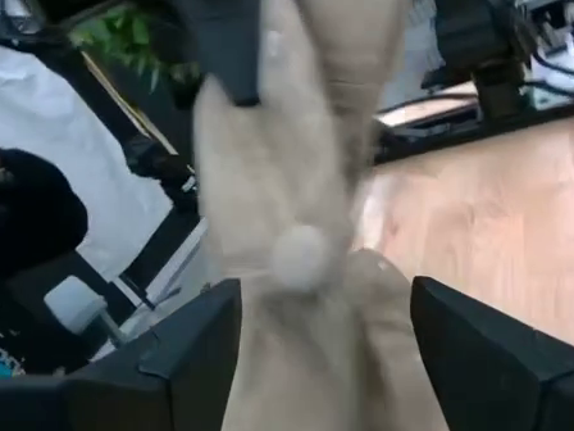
depth reading for the surface at [8, 330]: 0.758 metres
d(the surface at [76, 173], the surface at [483, 221]): 2.366 metres
Distance (the surface at [450, 252], the surface at [369, 239]): 0.109 metres
more distant: the surface at [208, 426] or the surface at [483, 221]: the surface at [483, 221]
d(the surface at [487, 169], the surface at [208, 426]): 0.506 metres
camera range to the surface at [369, 239]: 0.511 metres
the surface at [76, 173] vs the surface at [450, 252] depth delta: 1.899 metres
